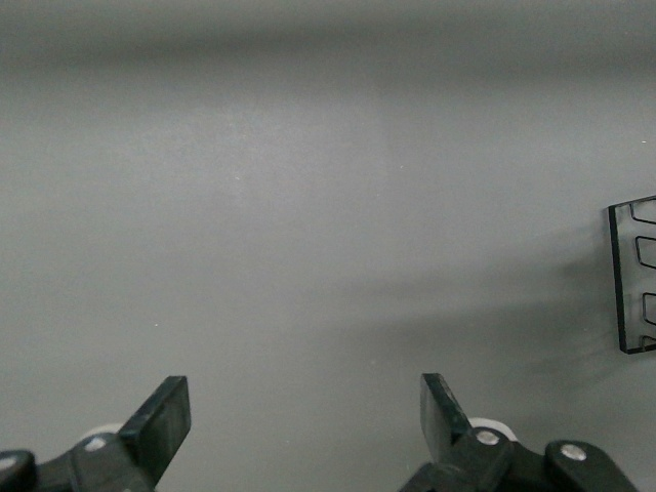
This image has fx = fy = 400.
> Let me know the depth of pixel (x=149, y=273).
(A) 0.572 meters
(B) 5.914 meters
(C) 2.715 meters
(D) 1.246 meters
A
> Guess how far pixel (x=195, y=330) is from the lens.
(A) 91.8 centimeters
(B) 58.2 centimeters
B
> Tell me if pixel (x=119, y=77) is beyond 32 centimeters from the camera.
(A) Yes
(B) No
A
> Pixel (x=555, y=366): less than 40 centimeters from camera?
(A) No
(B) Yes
A
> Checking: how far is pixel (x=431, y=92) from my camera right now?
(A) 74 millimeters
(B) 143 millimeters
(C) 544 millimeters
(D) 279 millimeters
C
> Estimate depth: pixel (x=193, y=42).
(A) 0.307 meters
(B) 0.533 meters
B
